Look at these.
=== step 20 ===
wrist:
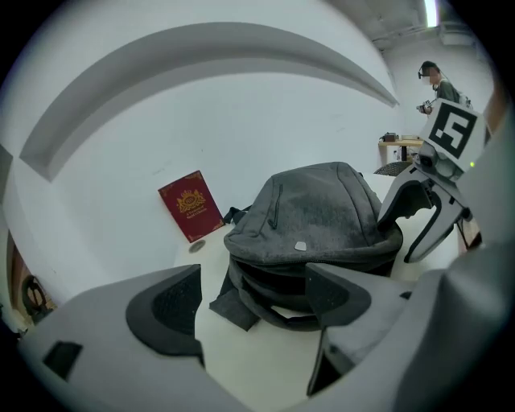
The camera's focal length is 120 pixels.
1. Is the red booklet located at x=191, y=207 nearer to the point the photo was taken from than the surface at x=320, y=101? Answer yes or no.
Yes
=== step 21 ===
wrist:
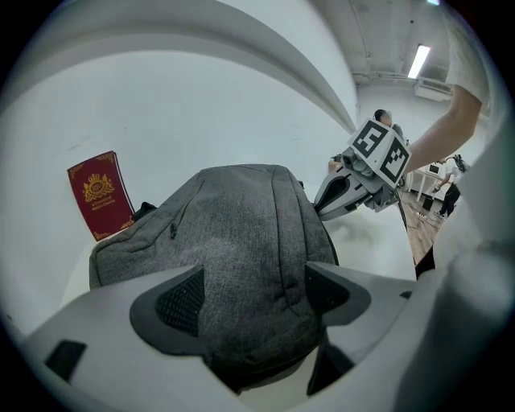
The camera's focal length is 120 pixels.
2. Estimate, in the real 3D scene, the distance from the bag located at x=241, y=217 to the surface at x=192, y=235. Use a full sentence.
The distance from the bag located at x=241, y=217 to the surface at x=192, y=235 is 3.3 inches.
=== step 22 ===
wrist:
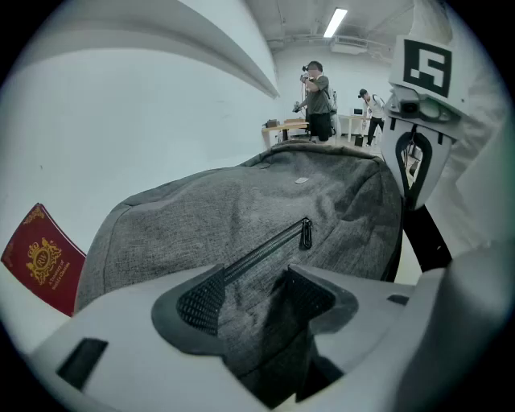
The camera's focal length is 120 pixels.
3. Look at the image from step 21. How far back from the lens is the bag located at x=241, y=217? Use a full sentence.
The photo places the bag located at x=241, y=217 at a depth of 6.8 inches.
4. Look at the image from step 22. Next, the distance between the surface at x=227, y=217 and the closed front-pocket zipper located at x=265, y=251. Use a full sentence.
Measured in 3D, the distance from the surface at x=227, y=217 to the closed front-pocket zipper located at x=265, y=251 is 2.5 inches.
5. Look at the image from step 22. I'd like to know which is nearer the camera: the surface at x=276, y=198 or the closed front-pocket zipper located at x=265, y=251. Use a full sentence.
The nearer to the camera, of the surface at x=276, y=198 and the closed front-pocket zipper located at x=265, y=251, is the closed front-pocket zipper located at x=265, y=251.
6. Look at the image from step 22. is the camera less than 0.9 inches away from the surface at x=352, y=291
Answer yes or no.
No
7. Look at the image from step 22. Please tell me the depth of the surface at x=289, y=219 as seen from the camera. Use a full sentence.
The surface at x=289, y=219 lies at roughly 5.6 inches from the camera.
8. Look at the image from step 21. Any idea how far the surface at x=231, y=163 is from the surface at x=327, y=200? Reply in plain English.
Straight-line distance, the surface at x=231, y=163 to the surface at x=327, y=200: 16.7 inches.
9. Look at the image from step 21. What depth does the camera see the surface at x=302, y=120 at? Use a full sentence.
The estimated depth of the surface at x=302, y=120 from the camera is 30.9 inches.
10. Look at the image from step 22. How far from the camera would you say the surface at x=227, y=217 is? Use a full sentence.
The range from the camera to the surface at x=227, y=217 is 5.8 inches.
